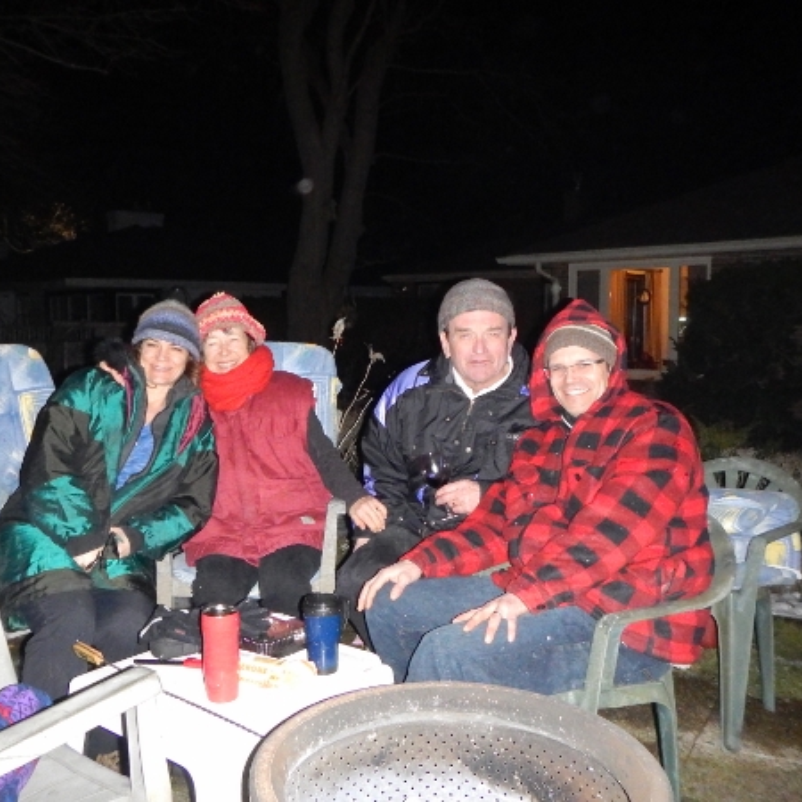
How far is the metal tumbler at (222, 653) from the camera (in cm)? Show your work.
Endpoints: (219, 603), (219, 703)
Actual size ≈ 19.6 cm
Apparent size = 703 - 603 = 100 px
Focal length ≈ 870 px
Depth = focal length * actual size / apparent size = 870 * 19.6 / 100 = 170.5 cm
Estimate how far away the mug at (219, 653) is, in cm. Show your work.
Endpoints: (219, 603), (219, 703)
Actual size ≈ 19.6 cm
Apparent size = 703 - 603 = 100 px
Depth = focal length * actual size / apparent size = 870 * 19.6 / 100 = 170.5 cm
